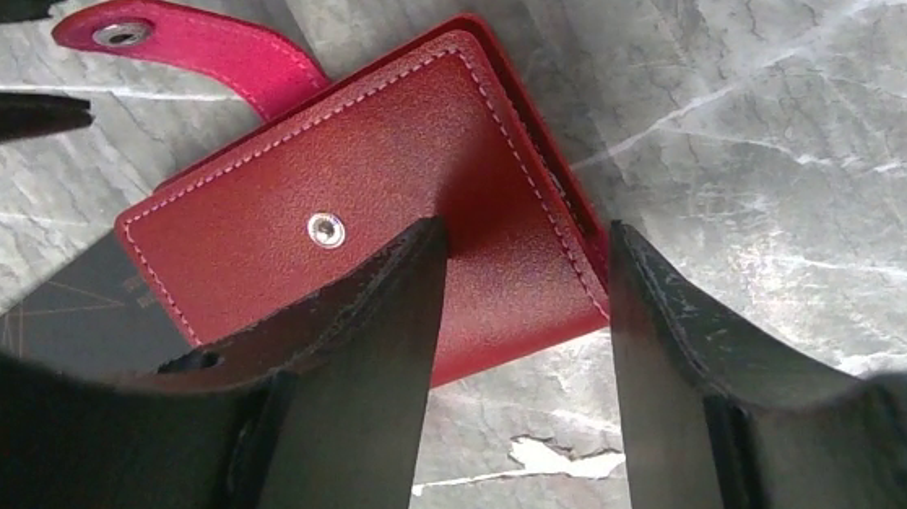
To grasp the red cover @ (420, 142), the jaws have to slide left.
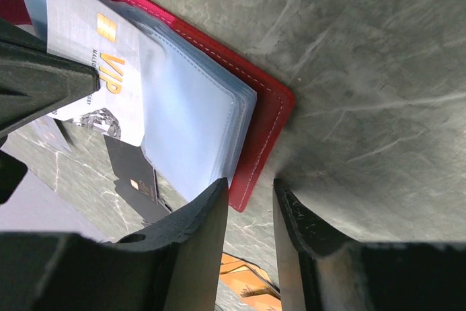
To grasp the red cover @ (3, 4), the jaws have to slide left.
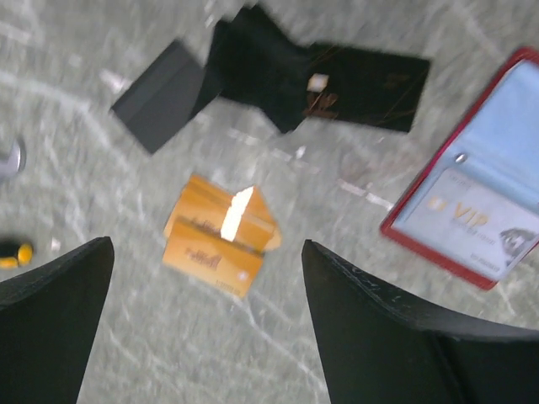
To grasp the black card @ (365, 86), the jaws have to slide right.
